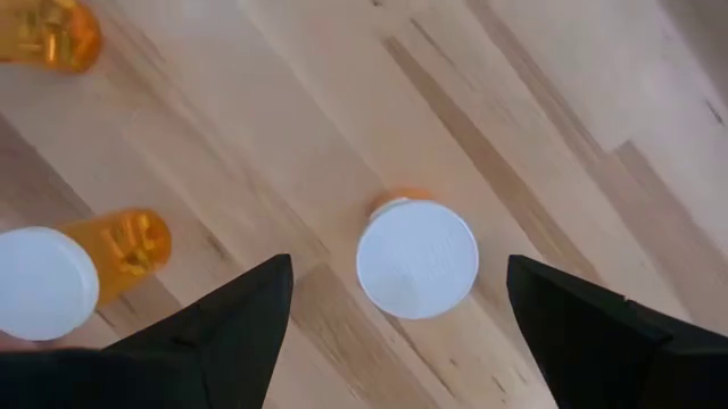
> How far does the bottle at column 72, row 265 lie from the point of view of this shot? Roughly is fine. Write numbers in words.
Five inches
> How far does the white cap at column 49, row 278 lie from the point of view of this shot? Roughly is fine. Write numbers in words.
Five inches
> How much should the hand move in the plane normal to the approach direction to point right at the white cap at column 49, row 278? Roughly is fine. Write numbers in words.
Left by five inches and down by one inch
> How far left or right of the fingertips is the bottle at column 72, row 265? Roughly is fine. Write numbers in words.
Left by five inches
